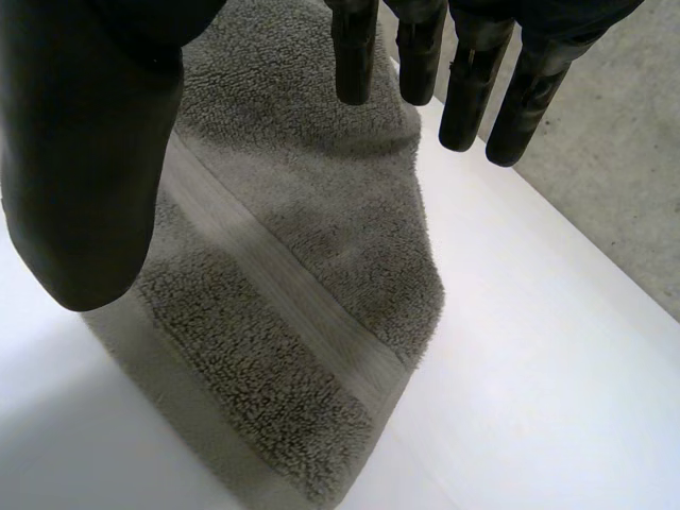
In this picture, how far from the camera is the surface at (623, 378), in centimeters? 46.3 cm
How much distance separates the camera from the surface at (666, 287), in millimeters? 569 mm
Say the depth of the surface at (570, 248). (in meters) 0.568 m
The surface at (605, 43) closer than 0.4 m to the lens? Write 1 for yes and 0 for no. 0
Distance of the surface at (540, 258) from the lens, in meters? 0.526 m
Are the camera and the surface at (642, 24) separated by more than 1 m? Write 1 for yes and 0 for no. 0
